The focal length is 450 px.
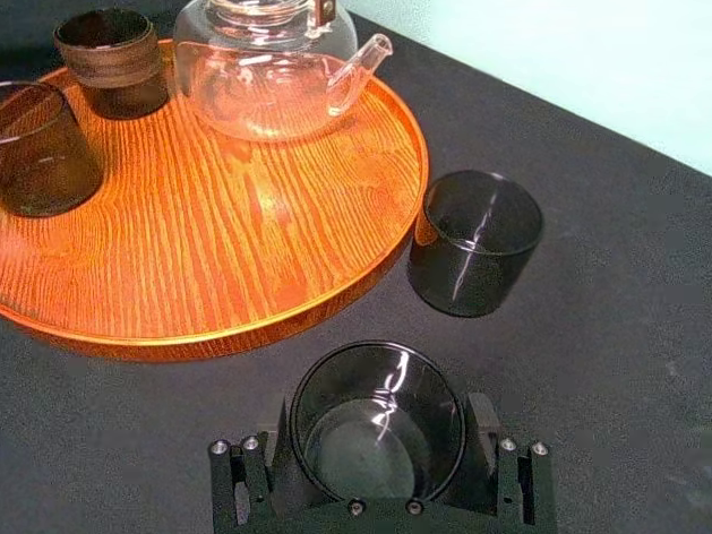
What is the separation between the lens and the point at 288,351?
24.3cm

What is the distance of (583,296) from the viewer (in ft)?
0.902

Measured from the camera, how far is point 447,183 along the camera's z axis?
0.259 m

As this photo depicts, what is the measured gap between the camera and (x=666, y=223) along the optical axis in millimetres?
321

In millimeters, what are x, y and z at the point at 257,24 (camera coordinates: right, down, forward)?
(-66, -163, 300)

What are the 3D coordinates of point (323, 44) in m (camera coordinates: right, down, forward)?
(-0.023, -0.154, 0.310)

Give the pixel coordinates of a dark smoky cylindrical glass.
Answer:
[379,418]

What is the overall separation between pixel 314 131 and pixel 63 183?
0.172m

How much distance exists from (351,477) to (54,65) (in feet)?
1.506

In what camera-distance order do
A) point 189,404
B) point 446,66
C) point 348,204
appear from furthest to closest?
1. point 446,66
2. point 348,204
3. point 189,404

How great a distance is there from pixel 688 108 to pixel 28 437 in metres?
0.493

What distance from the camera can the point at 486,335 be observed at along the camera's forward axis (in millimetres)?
255

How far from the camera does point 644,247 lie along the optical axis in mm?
305

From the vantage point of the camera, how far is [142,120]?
367mm

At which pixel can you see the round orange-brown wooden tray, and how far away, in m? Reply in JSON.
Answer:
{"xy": [223, 238], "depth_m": 0.289}

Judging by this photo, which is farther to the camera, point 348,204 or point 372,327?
point 348,204

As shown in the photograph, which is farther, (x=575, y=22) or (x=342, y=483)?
(x=575, y=22)

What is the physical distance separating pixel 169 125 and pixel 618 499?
15.32 inches

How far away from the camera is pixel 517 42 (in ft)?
1.381
